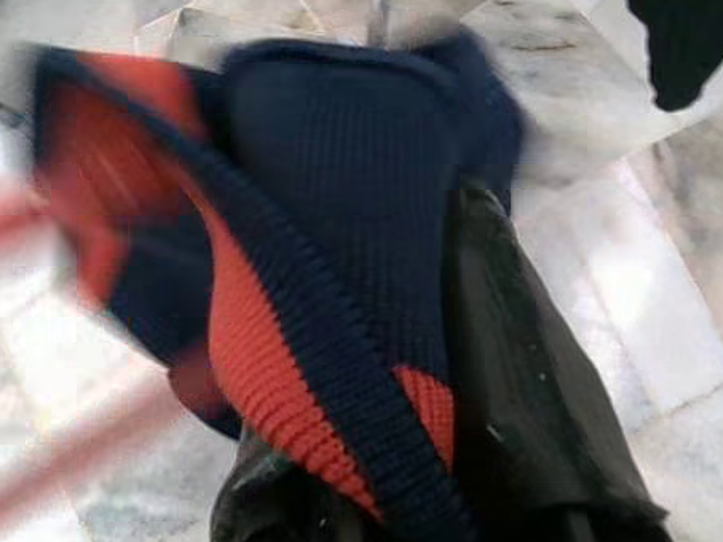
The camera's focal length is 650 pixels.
Distance, the spot at (557, 104) to the spot at (551, 184)? I need it in inches. Leave out the unit. Answer: 5.1
Camera-to-spot at (56, 435) range? I need it in inches. Leave out the unit. Answer: 31.4
Point to the knit. Answer: (337, 163)
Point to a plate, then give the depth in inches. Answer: Not visible
